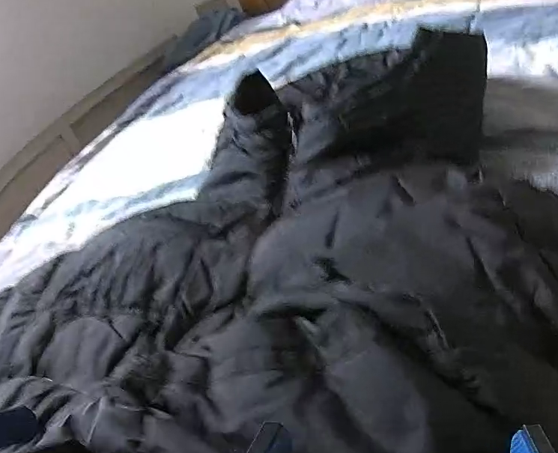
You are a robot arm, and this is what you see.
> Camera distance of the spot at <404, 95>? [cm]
The spot at <404, 95> is at a depth of 35.9 cm.
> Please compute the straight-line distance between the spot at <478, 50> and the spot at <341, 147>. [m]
The spot at <478, 50> and the spot at <341, 147> sit about 0.157 m from each other.
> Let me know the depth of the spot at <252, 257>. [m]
The depth of the spot at <252, 257> is 0.337 m.
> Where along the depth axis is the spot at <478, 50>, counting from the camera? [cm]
The range from the camera to the spot at <478, 50> is 36.9 cm.
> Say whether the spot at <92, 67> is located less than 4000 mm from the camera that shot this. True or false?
true
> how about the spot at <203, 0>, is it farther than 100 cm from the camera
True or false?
true
